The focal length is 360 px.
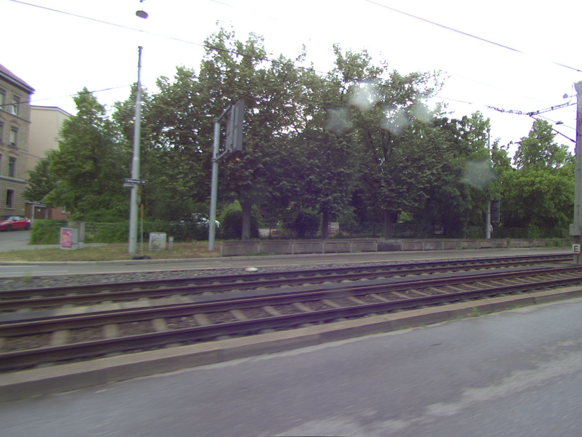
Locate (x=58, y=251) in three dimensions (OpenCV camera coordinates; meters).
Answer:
(-11.31, 1.56, 18.17)

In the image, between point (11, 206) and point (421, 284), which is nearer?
point (421, 284)

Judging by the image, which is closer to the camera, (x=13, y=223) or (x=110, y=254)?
(x=110, y=254)

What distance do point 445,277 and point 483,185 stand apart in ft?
72.0

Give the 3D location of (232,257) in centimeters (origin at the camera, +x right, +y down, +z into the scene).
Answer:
(-304, 195, 1896)

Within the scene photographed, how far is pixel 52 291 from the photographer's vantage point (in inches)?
330

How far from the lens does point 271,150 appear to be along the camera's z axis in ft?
72.9

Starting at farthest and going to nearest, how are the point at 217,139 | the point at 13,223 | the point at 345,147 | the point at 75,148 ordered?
1. the point at 13,223
2. the point at 75,148
3. the point at 345,147
4. the point at 217,139

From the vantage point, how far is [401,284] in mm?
8733

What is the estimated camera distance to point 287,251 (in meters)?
21.2

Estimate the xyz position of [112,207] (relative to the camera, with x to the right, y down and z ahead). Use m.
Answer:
(-12.26, -0.72, 25.43)

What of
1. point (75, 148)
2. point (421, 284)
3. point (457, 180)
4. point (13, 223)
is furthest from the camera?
point (13, 223)

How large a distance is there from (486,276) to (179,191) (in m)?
17.5

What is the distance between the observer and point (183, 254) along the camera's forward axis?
18849 mm

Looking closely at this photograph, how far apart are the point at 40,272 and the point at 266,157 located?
41.9ft

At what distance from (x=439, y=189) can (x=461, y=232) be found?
8185mm

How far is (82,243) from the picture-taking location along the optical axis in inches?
791

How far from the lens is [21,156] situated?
140ft

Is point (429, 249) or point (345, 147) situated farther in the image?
point (429, 249)

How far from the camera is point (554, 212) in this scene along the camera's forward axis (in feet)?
116

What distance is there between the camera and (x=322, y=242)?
22243 mm

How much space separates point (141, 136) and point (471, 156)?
2580 cm

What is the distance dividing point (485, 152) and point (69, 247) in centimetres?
2975
